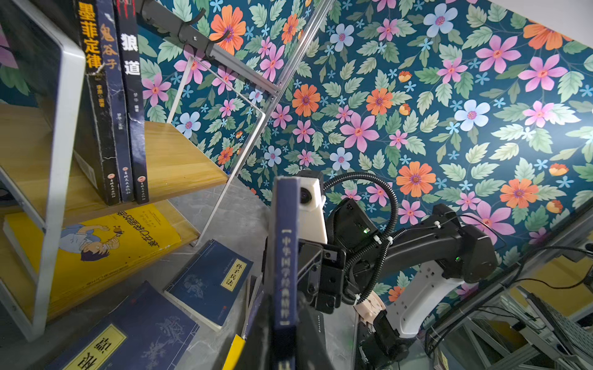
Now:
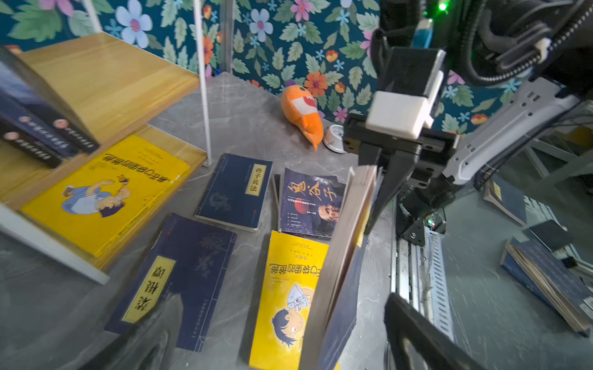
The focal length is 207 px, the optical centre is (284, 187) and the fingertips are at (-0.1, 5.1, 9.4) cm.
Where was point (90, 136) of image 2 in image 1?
[147, 192]
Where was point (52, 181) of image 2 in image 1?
[99, 214]
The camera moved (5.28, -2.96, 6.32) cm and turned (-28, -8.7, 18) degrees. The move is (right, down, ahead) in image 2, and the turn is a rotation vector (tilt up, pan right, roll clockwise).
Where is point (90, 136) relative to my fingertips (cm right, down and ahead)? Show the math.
In image 1: (147, 192)
Lens distortion: small
Without the rotation = (147, 192) rotated by (28, 8.7, -18) degrees = (174, 128)
Shift in x = 174 − 90 = 84 px
Pixels from centre = 174 − 284 = -110 px
Depth = (focal length × move right − pixels from centre × move ahead) ÷ shift = (207 × 5.28 − (-110) × 6.32) ÷ 84 = (1092.96 − (-695.2)) ÷ 84 = 1788.16 ÷ 84 = 21.3 cm
Right of the camera ≈ -19.9 cm
Down from the camera ≈ -4.9 cm
From the fingertips = (right, down, depth) − fingertips = (-19.9, -4.9, 21.3) − (-0.1, 5.1, 9.4) = (-19.8, -10.0, 11.9) cm
Between the fingers? no
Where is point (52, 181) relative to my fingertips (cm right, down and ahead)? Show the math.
In image 1: (99, 214)
Lens distortion: small
Without the rotation = (99, 214) rotated by (28, 8.7, -18) degrees = (150, 161)
Shift in x = 150 − 52 = 98 px
Pixels from centre = 150 − 284 = -134 px
Depth = (focal length × move right − pixels from centre × move ahead) ÷ shift = (207 × 5.28 − (-134) × 6.32) ÷ 98 = (1092.96 − (-846.88)) ÷ 98 = 1939.84 ÷ 98 = 19.8 cm
Right of the camera = (x − centre x) × depth ÷ focal length = (52 − 284) × 19.8 ÷ 207 = -22.2 cm
Down from the camera = (y − centre y) × depth ÷ focal length = (181 − 187) × 19.8 ÷ 207 = -0.6 cm
From the fingertips = (right, down, depth) − fingertips = (-22.2, -0.6, 19.8) − (-0.1, 5.1, 9.4) = (-22.1, -5.7, 10.4) cm
Between the fingers? no
